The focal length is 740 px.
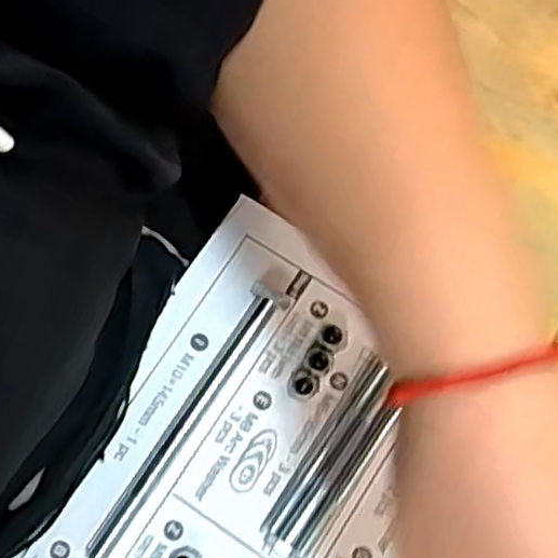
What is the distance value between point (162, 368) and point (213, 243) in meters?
0.07

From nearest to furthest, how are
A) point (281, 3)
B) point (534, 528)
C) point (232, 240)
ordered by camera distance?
point (534, 528)
point (281, 3)
point (232, 240)

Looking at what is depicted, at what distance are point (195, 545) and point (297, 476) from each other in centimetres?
5.7

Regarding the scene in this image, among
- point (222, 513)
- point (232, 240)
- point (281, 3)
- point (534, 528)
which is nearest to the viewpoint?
point (534, 528)

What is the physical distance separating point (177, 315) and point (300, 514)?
112 millimetres

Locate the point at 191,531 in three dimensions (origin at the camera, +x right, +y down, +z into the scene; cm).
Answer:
(-4.1, 11.7, 34.0)

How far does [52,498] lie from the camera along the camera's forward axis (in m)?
0.33

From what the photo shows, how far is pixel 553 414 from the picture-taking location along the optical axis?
23.1 cm

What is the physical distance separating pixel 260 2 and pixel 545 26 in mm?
238

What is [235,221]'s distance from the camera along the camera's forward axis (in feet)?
1.25

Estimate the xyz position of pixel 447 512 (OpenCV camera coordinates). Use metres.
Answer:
(0.050, 0.070, 0.226)

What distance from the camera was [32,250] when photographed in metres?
0.20

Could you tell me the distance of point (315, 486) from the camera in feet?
1.14

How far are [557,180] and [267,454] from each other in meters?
0.21

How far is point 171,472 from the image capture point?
34.8 cm

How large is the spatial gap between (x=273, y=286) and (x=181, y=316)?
49 mm

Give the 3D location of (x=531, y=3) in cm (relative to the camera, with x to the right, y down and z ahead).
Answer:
(14.4, -15.8, 43.9)

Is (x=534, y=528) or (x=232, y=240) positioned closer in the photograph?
(x=534, y=528)

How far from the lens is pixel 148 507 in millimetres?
341

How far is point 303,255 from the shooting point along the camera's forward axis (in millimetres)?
380

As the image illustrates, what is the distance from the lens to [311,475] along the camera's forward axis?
35.0 centimetres

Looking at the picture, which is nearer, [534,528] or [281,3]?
[534,528]

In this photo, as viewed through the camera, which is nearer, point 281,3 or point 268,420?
point 281,3
